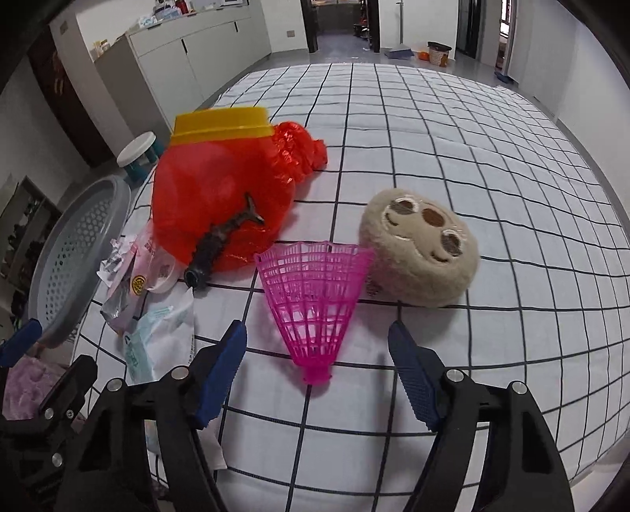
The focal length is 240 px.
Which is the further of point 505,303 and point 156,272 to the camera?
point 156,272

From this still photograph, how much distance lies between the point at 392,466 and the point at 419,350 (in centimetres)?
7.5

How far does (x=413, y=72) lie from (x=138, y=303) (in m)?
0.58

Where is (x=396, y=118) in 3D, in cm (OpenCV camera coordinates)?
(9.7, -18.1, 24.0)

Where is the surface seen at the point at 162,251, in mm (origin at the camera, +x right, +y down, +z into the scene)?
(-119, -13, 160)

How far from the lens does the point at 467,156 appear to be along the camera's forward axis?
0.20 meters

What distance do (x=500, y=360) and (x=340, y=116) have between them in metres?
0.29

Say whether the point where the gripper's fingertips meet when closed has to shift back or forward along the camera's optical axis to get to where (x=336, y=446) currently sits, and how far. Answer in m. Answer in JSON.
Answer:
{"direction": "back", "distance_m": 0.024}

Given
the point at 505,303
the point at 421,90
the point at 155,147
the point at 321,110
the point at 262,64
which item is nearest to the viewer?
the point at 505,303

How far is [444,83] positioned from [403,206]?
42.1 centimetres

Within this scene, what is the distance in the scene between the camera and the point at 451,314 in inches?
5.18

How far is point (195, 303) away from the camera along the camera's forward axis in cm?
15.4

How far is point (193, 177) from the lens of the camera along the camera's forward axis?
127 millimetres

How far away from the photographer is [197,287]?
0.496ft

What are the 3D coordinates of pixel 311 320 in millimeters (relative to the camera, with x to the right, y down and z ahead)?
(-3, 26, 119)

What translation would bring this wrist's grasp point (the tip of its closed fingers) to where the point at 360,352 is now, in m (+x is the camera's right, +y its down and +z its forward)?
(0.023, 0.010, 0.000)

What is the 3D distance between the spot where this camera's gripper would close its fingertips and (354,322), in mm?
24

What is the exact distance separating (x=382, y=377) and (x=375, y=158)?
183 mm

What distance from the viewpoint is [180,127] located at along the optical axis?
0.11 metres

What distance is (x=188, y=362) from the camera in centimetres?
12.1

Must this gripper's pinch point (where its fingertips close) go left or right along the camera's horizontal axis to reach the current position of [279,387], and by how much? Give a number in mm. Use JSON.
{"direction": "left", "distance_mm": 22}

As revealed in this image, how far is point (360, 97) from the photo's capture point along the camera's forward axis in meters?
0.28

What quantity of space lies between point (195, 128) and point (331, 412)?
176 mm

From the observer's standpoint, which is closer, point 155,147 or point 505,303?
point 505,303

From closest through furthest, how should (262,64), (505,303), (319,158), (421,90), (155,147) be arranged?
1. (505,303)
2. (319,158)
3. (421,90)
4. (155,147)
5. (262,64)

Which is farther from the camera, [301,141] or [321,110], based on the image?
[321,110]

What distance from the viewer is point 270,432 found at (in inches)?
4.38
